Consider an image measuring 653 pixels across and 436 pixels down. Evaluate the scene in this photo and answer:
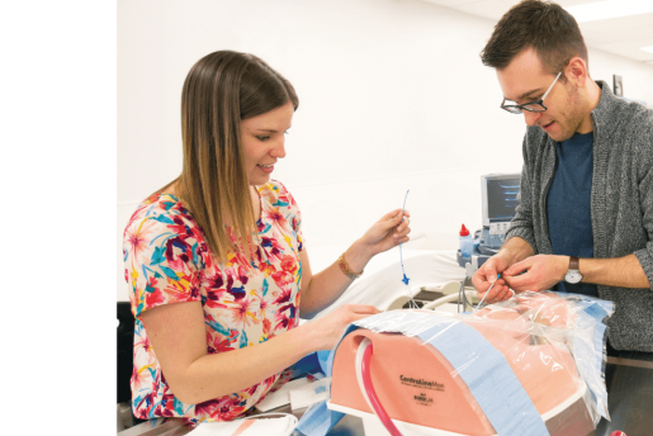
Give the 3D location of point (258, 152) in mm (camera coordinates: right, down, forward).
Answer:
(-148, -143, 1434)

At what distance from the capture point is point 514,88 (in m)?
1.59

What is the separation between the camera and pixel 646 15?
6.65 metres

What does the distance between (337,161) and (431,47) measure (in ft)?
6.01

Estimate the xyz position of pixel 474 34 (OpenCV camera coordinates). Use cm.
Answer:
(163, -202, 690)

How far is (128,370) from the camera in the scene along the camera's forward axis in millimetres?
2015

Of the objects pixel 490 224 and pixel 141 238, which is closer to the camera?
pixel 141 238

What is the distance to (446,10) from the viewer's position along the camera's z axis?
6507 millimetres

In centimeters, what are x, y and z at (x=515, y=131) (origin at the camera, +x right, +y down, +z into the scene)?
(243, -113, 804)

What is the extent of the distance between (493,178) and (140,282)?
126 inches

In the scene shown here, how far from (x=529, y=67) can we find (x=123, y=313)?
140cm

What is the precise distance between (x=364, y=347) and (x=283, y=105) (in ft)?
2.21

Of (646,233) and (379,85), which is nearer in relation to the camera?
(646,233)

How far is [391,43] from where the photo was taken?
588cm

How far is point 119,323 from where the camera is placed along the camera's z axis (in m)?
2.05

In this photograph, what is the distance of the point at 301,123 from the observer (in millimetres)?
5087

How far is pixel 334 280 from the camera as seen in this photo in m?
1.73

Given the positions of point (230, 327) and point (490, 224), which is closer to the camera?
point (230, 327)

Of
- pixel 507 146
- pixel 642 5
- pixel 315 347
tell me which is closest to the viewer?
pixel 315 347

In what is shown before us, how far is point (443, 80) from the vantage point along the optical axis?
656 centimetres

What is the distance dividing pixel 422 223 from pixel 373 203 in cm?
94

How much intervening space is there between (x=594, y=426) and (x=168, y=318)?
30.3 inches

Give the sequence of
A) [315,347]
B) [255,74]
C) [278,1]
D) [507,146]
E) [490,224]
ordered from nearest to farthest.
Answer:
1. [315,347]
2. [255,74]
3. [490,224]
4. [278,1]
5. [507,146]
